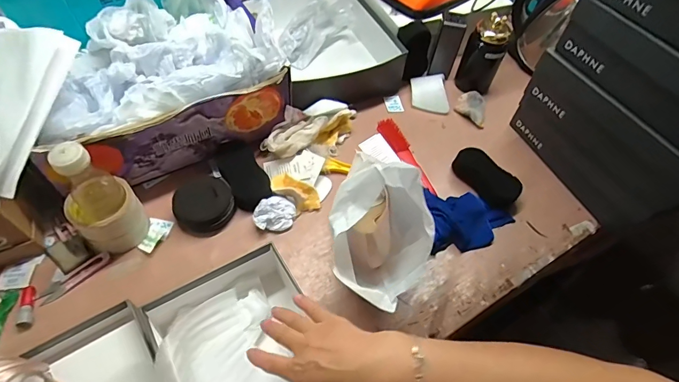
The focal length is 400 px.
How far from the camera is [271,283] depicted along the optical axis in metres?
0.588

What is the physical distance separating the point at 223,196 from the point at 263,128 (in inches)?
5.95

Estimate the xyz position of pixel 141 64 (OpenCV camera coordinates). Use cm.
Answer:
(-31.8, -20.3, 64.2)

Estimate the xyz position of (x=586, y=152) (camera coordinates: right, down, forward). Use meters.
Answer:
(0.411, -0.064, 0.666)

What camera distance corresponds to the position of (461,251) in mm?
644

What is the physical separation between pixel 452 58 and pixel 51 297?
817 mm

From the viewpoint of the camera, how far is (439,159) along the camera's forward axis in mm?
750

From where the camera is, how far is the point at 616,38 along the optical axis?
0.559 m

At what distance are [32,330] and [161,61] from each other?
417 mm

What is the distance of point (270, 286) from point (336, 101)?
1.144 ft

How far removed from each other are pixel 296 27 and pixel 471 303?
647 mm

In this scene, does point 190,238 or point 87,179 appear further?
point 190,238

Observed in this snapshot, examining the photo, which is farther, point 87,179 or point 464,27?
point 464,27

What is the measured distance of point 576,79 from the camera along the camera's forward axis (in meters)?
0.628

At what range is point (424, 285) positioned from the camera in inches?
23.79

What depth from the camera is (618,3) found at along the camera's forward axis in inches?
21.04

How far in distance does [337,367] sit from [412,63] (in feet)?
2.095

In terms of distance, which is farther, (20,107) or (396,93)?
(396,93)

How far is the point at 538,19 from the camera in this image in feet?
2.833

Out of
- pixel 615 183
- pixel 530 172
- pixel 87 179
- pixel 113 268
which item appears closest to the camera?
pixel 87 179

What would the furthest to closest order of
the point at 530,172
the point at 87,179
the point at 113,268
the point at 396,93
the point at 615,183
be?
the point at 396,93 → the point at 530,172 → the point at 615,183 → the point at 113,268 → the point at 87,179

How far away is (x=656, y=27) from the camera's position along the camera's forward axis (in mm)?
512

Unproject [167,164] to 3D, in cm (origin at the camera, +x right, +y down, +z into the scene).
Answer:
(-28.6, -4.4, 66.3)
